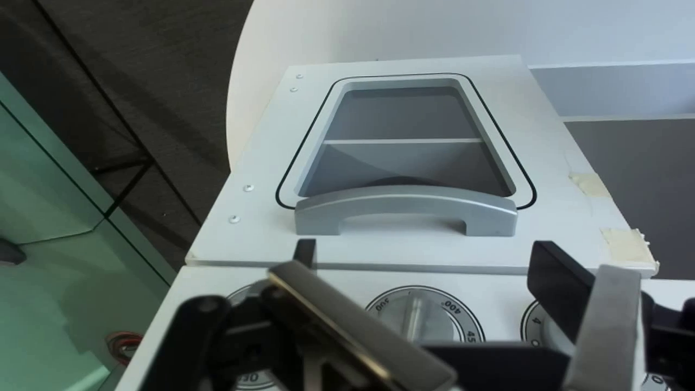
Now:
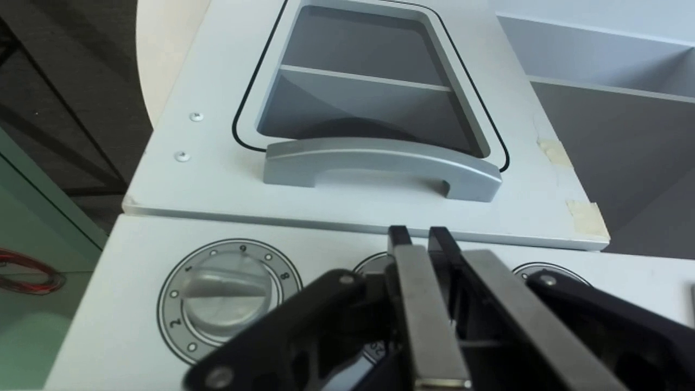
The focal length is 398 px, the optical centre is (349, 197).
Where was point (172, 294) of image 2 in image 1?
hidden
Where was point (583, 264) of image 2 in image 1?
hidden
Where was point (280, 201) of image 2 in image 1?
hidden
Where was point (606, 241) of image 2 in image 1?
[651, 267]
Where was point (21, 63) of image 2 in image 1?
[154, 176]
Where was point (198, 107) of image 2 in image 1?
[251, 180]
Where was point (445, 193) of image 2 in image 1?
[464, 231]
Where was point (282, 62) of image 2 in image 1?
[325, 138]
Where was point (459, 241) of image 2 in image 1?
[475, 274]
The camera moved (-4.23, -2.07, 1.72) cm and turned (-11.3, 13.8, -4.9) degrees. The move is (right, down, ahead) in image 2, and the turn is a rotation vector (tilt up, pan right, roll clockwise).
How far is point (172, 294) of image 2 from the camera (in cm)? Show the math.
Match in image 1: hidden, so can't triangulate
Depth by eye ≈ 16.0 cm
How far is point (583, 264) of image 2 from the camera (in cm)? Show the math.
Match in image 1: hidden, so can't triangulate
Depth by eye ≈ 20.4 cm
